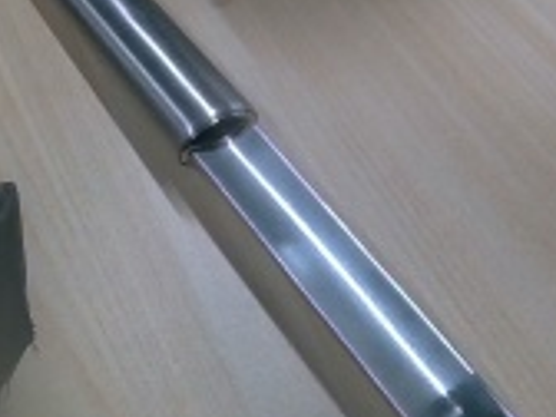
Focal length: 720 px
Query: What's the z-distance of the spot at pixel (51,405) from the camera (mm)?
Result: Close to 139 mm.
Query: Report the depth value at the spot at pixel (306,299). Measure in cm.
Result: Roughly 15.0 cm.
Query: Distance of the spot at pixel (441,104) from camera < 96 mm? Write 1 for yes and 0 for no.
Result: 0
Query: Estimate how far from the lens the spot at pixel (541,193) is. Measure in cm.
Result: 17.2 cm, roughly.
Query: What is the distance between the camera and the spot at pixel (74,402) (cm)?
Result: About 14.0 cm.
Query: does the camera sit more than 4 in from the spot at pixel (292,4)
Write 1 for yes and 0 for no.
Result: 1
